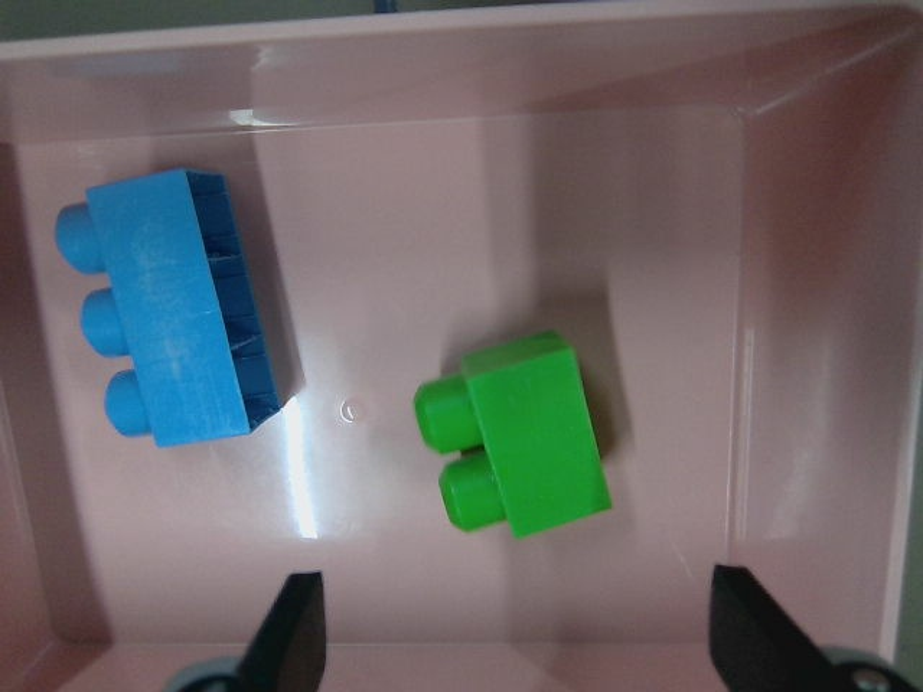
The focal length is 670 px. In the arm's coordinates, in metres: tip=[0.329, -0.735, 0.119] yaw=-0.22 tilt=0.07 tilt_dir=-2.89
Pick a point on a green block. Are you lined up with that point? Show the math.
Green block: at (514, 411)
Spot straight below the gripper: (511, 475)
Error right in the picture ~ 0.001 m
Error up in the picture ~ 0.023 m
Picture right, in the arm's axes = (cos(yaw), sin(yaw)) = (cos(-0.22), sin(-0.22)) = (0.976, -0.218)
Picture up, in the arm's axes = (-sin(yaw), cos(yaw)) = (0.218, 0.976)
Move = error right * picture right + error up * picture up = 0.001 * (0.976, -0.218) + 0.023 * (0.218, 0.976) = (0.006, 0.022) m
Goal = tip + move = (0.329, -0.735) + (0.006, 0.022) = (0.335, -0.713) m
Distance to move = sqrt(0.006**2 + 0.022**2) = 0.023 m
Lined up (within 0.02 m)? 0.023 >= 0.02, so no
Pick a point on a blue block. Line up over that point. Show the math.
Blue block: at (178, 310)
Spot straight below the gripper: (511, 475)
Error right in the picture ~ -0.116 m
Error up in the picture ~ 0.060 m
Picture right, in the arm's axes = (cos(yaw), sin(yaw)) = (cos(-0.22), sin(-0.22)) = (0.976, -0.218)
Picture up, in the arm's axes = (-sin(yaw), cos(yaw)) = (0.218, 0.976)
Move = error right * picture right + error up * picture up = -0.116 * (0.976, -0.218) + 0.060 * (0.218, 0.976) = (-0.100, 0.084) m
Goal = tip + move = (0.329, -0.735) + (-0.100, 0.084) = (0.229, -0.651) m
Distance to move = sqrt((-0.100)**2 + 0.084**2) = 0.131 m
Lined up before moving (within 0.02 m)? 0.131 >= 0.02, so no
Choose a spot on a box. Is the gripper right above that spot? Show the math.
Box: at (674, 186)
Spot straight below the gripper: (511, 475)
Error right in the picture ~ 0.061 m
Error up in the picture ~ 0.102 m
Picture right, in the arm's axes = (cos(yaw), sin(yaw)) = (cos(-0.22), sin(-0.22)) = (0.976, -0.218)
Picture up, in the arm's axes = (-sin(yaw), cos(yaw)) = (0.218, 0.976)
Move = error right * picture right + error up * picture up = 0.061 * (0.976, -0.218) + 0.102 * (0.218, 0.976) = (0.082, 0.086) m
Goal = tip + move = (0.329, -0.735) + (0.082, 0.086) = (0.411, -0.649) m
Distance to move = sqrt(0.082**2 + 0.086**2) = 0.119 m
Lined up (within 0.02 m)? 0.119 >= 0.02, so no
